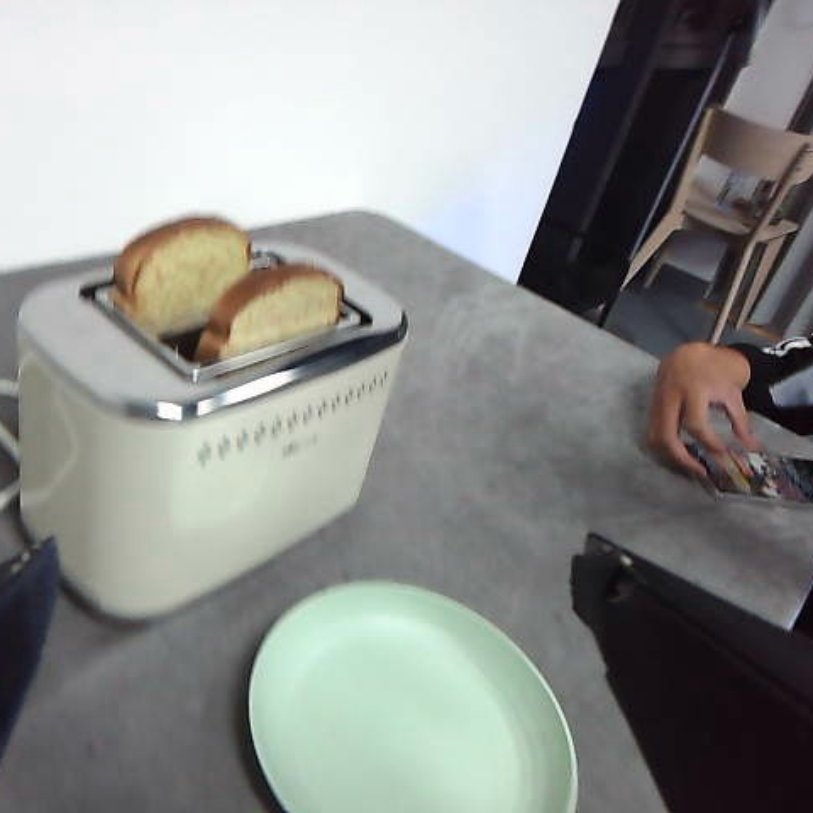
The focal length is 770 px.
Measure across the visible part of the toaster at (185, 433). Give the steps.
Physical span ≈ 24.8 cm
Edge pixels: (21, 459), (386, 402)
Apparent span = √((386 - 21)² + (459 - 402)²) = 369 px
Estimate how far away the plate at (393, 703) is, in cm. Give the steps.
Physical span ≈ 19.6 cm
Edge pixels: (249, 697), (554, 697)
Apparent span = 554 - 249 = 305 px
Depth = focal length × physical span / apparent span = 770 × 19.6 / 305 = 49.5 cm
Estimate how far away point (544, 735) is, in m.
0.482
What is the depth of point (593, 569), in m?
0.128
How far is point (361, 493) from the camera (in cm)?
66.4
